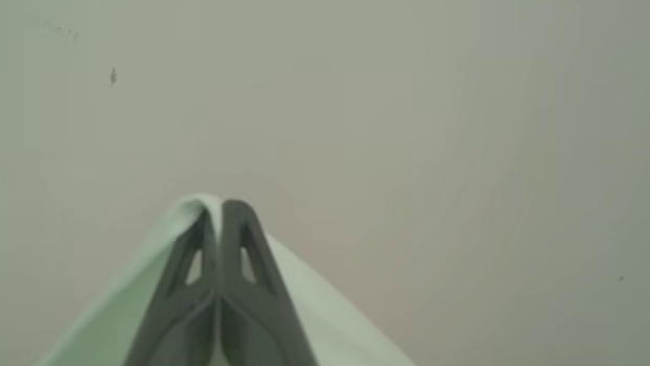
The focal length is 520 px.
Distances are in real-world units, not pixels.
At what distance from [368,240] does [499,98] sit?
16.6 cm

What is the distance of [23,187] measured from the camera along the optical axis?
0.975 ft

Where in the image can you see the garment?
(336, 350)

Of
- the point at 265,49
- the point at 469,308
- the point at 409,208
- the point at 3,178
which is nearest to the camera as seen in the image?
the point at 3,178

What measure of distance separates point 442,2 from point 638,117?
0.27 metres

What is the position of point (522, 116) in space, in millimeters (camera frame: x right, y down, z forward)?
(170, -57, 496)

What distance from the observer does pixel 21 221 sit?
30.0 cm

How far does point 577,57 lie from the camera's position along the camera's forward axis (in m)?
0.51

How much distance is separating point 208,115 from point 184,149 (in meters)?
0.03

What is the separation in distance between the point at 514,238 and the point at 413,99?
18.4 cm

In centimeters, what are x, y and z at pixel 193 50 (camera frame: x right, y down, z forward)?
(-8.7, -9.0, 33.7)

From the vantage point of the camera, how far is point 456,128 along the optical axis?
0.46 meters

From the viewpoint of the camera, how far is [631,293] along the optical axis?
0.64 m

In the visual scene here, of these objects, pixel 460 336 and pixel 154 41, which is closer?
pixel 154 41

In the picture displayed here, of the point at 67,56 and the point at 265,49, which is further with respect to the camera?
the point at 265,49

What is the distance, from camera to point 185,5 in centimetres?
32.8

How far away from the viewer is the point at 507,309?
0.55 m

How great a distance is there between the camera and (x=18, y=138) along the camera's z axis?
11.43 inches
